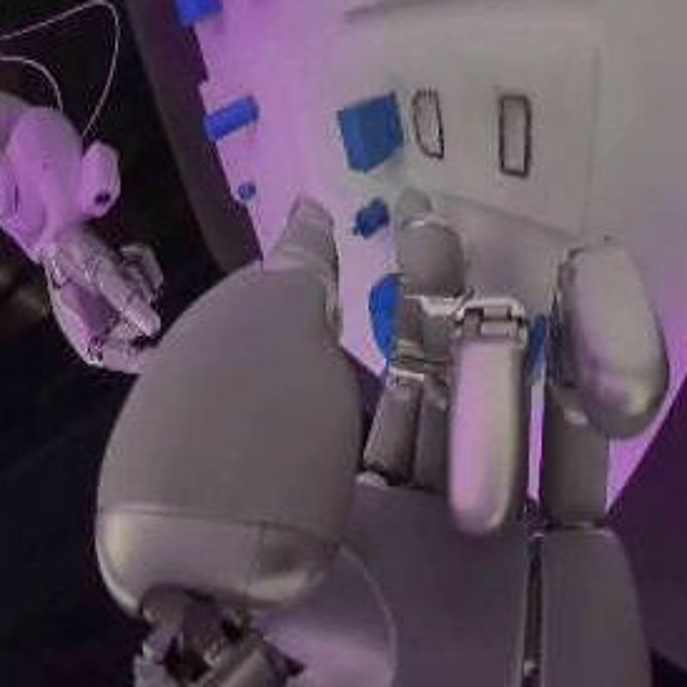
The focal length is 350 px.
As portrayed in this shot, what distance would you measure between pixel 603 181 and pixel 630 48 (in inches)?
1.42

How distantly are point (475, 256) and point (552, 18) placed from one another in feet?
0.297

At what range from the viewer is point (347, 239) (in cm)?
22.6

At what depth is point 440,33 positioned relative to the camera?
3.89 inches

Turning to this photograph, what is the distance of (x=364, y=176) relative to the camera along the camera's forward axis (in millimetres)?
177

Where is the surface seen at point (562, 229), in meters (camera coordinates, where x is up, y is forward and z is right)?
(0.030, 0.100, 0.077)

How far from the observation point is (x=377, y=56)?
0.403 feet

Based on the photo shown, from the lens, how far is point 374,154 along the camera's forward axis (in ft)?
0.409

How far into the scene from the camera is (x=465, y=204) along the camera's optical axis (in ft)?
0.449

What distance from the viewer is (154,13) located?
0.297 metres

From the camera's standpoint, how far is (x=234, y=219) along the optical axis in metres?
0.416

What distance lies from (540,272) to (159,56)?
1.617 feet

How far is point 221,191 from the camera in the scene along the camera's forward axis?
1.306ft

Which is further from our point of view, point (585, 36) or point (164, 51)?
point (164, 51)

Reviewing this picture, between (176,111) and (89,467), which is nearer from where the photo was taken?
(176,111)

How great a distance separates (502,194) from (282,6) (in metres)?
0.148

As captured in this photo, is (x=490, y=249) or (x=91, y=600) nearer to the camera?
(x=490, y=249)

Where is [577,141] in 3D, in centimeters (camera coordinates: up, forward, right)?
(4.8, 8.1, 7.3)

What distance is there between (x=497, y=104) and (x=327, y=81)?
0.319 ft

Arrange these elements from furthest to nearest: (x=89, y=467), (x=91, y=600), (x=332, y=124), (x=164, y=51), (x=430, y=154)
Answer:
(x=89, y=467), (x=91, y=600), (x=164, y=51), (x=332, y=124), (x=430, y=154)

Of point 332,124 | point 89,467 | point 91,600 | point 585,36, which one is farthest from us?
point 89,467

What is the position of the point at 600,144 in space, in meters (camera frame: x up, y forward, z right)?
(0.048, 0.080, 0.082)

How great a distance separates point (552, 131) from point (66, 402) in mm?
1381
